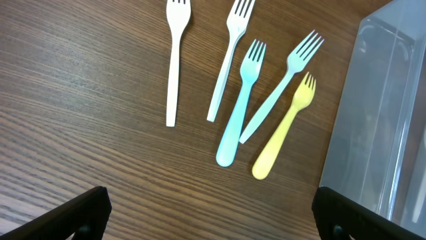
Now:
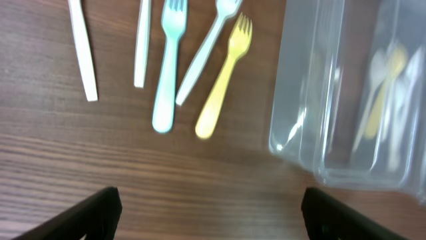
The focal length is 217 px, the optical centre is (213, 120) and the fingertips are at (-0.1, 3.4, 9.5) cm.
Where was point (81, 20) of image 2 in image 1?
[177, 59]
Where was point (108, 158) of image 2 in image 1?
[170, 181]
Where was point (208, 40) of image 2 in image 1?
[277, 90]
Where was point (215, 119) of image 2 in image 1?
[272, 163]
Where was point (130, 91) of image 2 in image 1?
[202, 123]
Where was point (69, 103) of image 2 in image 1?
[150, 125]
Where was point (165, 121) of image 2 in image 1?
[227, 158]
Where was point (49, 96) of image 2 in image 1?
[136, 116]
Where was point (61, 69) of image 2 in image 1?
[151, 94]
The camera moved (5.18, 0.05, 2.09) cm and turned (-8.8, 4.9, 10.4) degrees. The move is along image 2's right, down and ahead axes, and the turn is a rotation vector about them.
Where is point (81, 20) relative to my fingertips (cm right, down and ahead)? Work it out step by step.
In image 1: (177, 59)
Lens distortion: small
Without the rotation = (177, 59) rotated by (8.8, -4.9, -10.4) degrees = (141, 30)
Parallax in x = 141 - 81 = 60 px
Pixels from centre = 141 - 213 = -72 px
Depth = (focal length × move right - pixels from centre × move ahead) / parallax = (217 × 5.18 - (-72) × 2.09) / 60 = (1124.06 - (-150.48)) / 60 = 1274.54 / 60 = 21.2 cm
Right of the camera ≈ -13.1 cm
Down from the camera ≈ -9.9 cm
From the fingertips = (right, down, depth) - fingertips = (-13.1, -9.9, 21.2) - (-0.1, 3.4, 9.5) = (-13.0, -13.3, 11.7) cm
Between the fingers? no
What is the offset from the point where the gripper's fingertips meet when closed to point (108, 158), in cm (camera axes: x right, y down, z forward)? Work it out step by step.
In image 1: (170, 181)
Lens distortion: small
Without the rotation = (170, 181) rotated by (8.8, -4.9, -10.4) degrees = (161, 155)
Parallax in x = 161 - 108 = 53 px
Pixels from centre = 161 - 213 = -52 px
Depth = (focal length × move right - pixels from centre × move ahead) / parallax = (217 × 5.18 - (-52) × 2.09) / 53 = (1124.06 - (-108.68)) / 53 = 1232.74 / 53 = 23.3 cm
Right of the camera = (x - centre x) × depth / focal length = (108 - 213) × 23.3 / 217 = -11.3 cm
Down from the camera = (y - centre y) × depth / focal length = (158 - 120) × 23.3 / 217 = 4.1 cm
From the fingertips = (right, down, depth) - fingertips = (-11.3, 4.1, 23.3) - (-0.1, 3.4, 9.5) = (-11.2, 0.7, 13.8) cm
Between the fingers? no
